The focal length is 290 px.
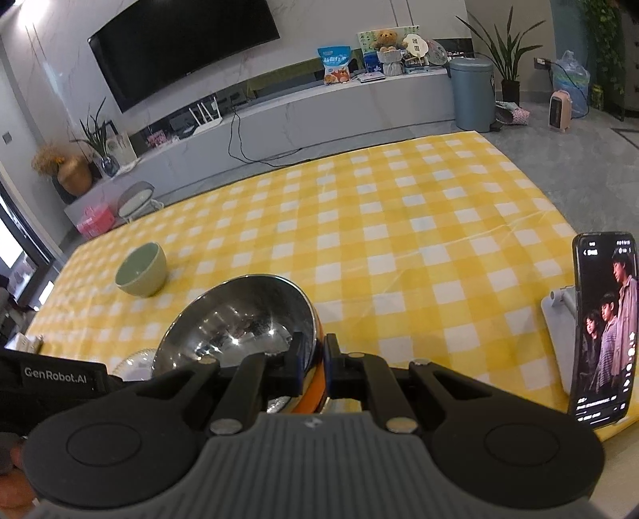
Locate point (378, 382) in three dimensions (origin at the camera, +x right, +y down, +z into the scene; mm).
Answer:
(18, 31, 76)

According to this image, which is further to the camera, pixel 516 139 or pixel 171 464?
pixel 516 139

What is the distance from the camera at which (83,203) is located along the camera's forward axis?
1.837m

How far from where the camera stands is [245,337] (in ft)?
0.615

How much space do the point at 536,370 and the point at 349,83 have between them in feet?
5.410

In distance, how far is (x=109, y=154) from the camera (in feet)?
5.586

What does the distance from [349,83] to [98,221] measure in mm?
1888

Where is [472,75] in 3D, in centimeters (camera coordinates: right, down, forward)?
(75.4, -92.4, 105.4)

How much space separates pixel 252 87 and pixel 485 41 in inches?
58.33

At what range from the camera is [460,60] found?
1.087 m

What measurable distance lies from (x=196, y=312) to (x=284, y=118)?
1.561 metres

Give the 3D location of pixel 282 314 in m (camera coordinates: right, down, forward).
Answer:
(-0.019, 0.027, 0.179)

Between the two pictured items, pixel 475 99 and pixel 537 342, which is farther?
pixel 475 99

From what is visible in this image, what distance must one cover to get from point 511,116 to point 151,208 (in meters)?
2.044

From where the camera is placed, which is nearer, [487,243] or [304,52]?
[487,243]

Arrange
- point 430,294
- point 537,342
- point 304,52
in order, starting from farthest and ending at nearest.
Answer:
1. point 304,52
2. point 430,294
3. point 537,342

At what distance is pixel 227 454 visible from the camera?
47 millimetres

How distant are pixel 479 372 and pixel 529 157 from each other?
128.7 cm

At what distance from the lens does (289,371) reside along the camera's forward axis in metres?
0.092

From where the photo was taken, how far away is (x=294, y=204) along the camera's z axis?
46.8cm

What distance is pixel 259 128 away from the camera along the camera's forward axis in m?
1.530

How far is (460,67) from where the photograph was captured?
3.484ft

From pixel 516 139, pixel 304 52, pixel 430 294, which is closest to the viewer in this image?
pixel 430 294
